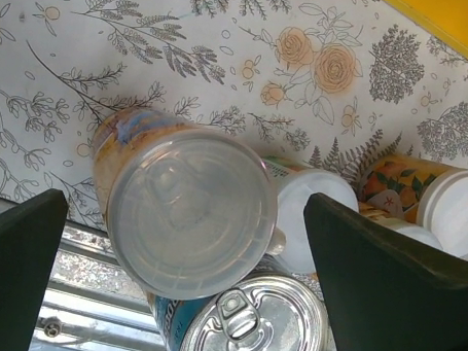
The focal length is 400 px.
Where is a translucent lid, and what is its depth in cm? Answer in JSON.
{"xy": [193, 203], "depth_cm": 15.0}
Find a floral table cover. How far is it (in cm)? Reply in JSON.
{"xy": [18, 21], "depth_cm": 24.5}
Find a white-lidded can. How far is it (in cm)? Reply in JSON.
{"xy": [296, 180], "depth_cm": 24.5}
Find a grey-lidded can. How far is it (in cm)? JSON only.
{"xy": [253, 340], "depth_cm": 20.7}
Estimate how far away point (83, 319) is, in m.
0.29
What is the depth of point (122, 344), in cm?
30.5
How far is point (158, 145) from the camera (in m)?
0.14
